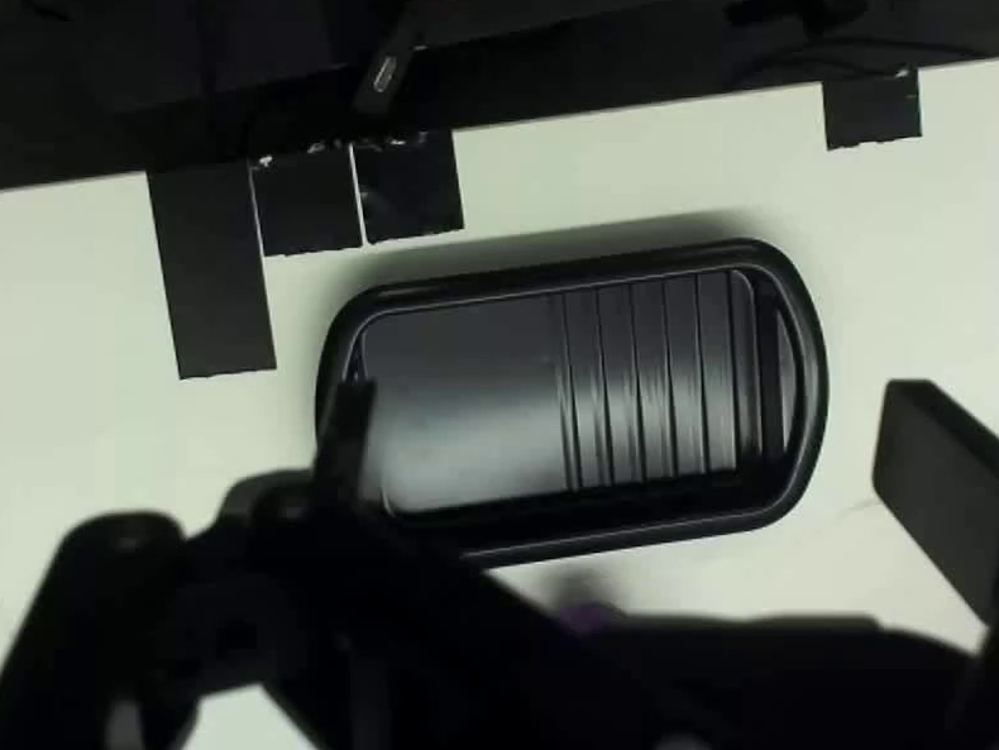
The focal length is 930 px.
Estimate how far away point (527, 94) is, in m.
1.16
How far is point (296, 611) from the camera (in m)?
0.11
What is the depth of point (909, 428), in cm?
14.8
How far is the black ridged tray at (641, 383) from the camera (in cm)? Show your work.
Real span ≈ 15.4 cm
Edge pixels: (554, 263), (592, 552)
Span in pixels = √((592 − 554)² + (552 − 263)²) = 291 px
Distance = focal length × real span / span in pixels = 930 × 15.4 / 291 = 49.2 cm
